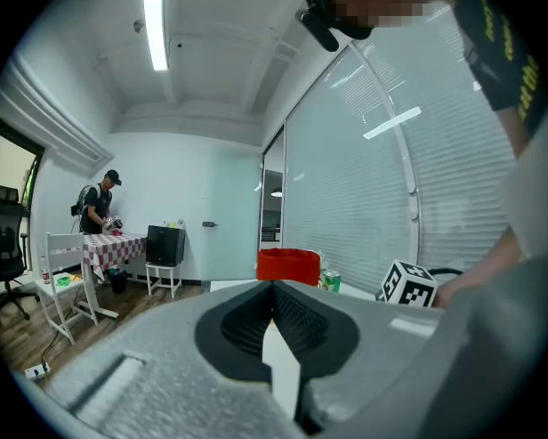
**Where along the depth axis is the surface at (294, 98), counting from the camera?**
It's 1.26 m away.

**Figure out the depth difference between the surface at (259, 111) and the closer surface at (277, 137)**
The surface at (259, 111) is farther by 0.61 m.

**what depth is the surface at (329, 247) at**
About 0.78 m.

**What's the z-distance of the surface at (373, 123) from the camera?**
Close to 0.51 m.

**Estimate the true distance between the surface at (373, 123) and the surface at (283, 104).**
Approximately 1.62 m.

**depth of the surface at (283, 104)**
That's 1.57 m.

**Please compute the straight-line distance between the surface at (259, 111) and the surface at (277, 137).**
Looks like 1.32 m.

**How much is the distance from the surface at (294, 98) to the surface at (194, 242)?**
I'd say 2.42 m.

